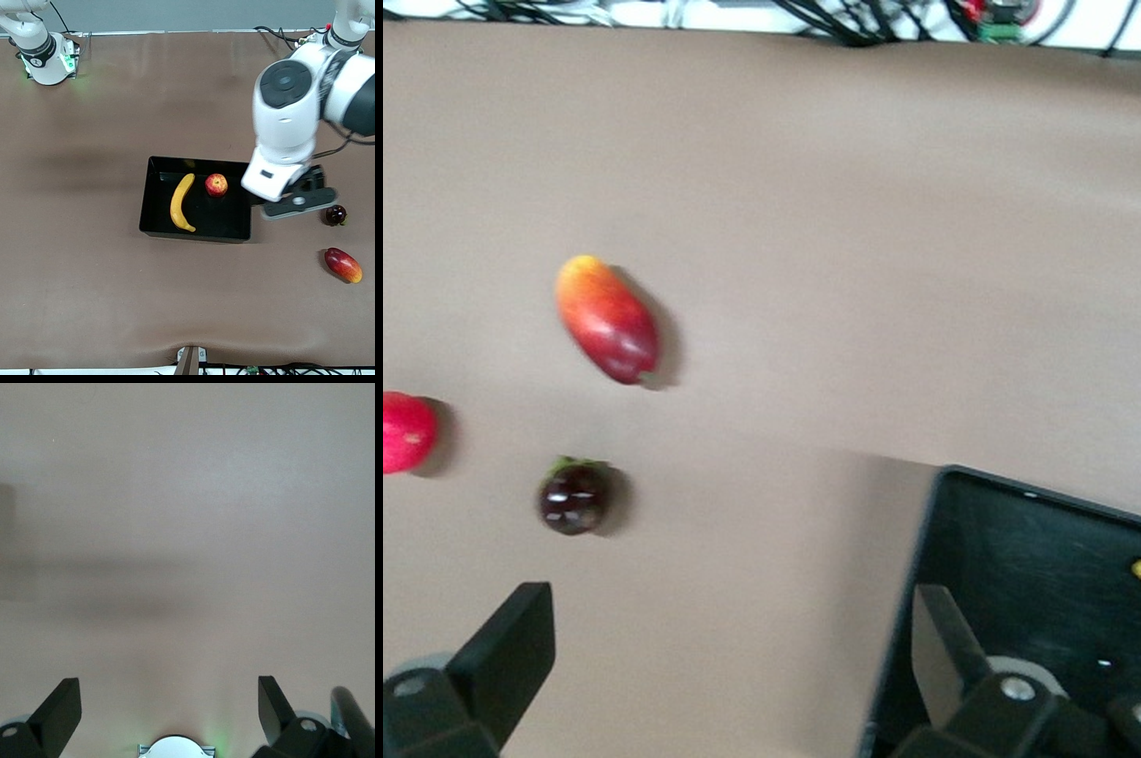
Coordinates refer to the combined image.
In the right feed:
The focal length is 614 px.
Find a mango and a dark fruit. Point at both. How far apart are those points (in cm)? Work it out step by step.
Mango: pixel (605, 316), depth: about 49.0 cm
Dark fruit: pixel (574, 494), depth: about 49.6 cm
Offset across the image: about 14.7 cm
Depth offset = 49.6 - 49.0 = 0.6 cm
Straight-line distance = sqrt(offset across the image^2 + depth offset^2) = sqrt(14.7^2 + 0.6^2) = 14.7 cm
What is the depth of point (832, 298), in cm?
50.6
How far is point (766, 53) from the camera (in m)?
0.529
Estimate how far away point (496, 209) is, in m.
0.583
